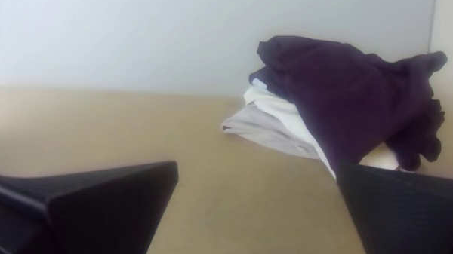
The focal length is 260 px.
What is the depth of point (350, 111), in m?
0.27
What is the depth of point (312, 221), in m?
0.25
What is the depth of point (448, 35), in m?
0.63
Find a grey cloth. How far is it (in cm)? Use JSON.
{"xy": [252, 123], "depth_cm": 39.6}
